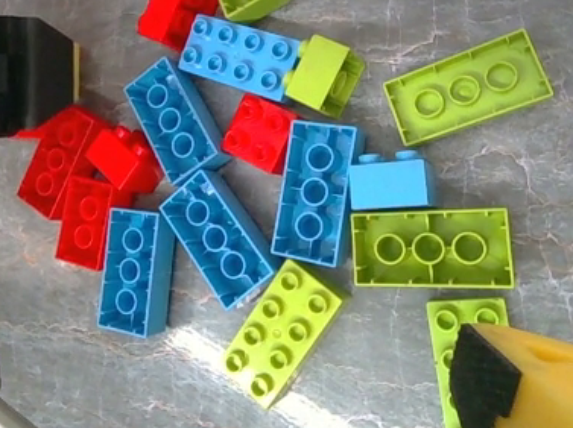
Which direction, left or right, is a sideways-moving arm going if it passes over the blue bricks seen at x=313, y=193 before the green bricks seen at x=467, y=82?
Right.

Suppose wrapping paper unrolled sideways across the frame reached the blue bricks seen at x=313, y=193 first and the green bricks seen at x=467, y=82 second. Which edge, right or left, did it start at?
Left.

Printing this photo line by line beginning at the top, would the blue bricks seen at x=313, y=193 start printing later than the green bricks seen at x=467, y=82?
Yes.

